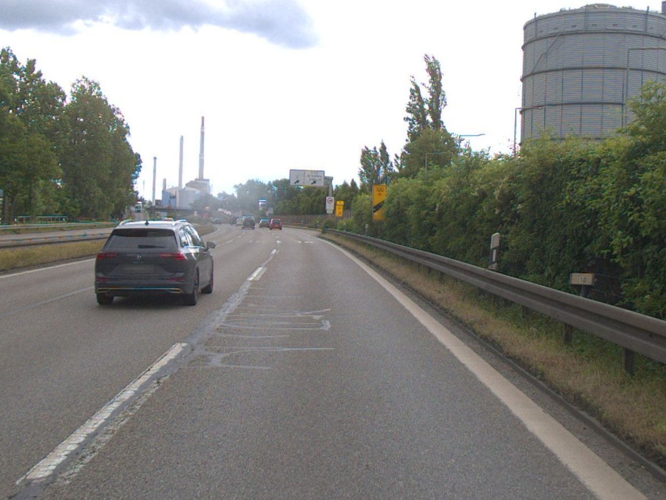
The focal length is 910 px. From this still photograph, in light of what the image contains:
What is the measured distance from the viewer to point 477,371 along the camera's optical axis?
9.40 metres

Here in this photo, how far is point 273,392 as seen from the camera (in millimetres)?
8092

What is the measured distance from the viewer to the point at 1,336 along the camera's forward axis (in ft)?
39.6

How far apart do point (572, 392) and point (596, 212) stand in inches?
170

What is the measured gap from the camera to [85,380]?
870 cm

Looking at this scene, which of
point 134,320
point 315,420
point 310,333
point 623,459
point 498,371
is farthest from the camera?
point 134,320

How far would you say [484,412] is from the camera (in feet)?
24.3

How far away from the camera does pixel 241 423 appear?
6.86 m

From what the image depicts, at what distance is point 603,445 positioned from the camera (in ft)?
20.7

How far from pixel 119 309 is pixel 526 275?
688 centimetres

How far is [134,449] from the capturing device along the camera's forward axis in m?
6.14

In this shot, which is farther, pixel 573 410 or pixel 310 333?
pixel 310 333

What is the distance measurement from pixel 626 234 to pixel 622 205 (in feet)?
0.99

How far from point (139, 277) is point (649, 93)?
28.3 ft

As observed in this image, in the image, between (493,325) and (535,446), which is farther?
(493,325)

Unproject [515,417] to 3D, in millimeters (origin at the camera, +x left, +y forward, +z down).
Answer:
(-1443, 7186, 1259)

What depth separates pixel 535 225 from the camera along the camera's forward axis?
14462 mm

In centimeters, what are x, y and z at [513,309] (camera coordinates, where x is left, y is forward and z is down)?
(-255, 1285, 80)

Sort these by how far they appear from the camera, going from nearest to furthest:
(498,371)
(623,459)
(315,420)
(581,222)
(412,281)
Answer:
(623,459) → (315,420) → (498,371) → (581,222) → (412,281)

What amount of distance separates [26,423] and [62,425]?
1.06 feet

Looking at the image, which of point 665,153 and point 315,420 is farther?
point 665,153

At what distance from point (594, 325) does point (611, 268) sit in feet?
8.79

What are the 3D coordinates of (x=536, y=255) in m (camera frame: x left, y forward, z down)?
(-3.18, 14.14, 0.09)
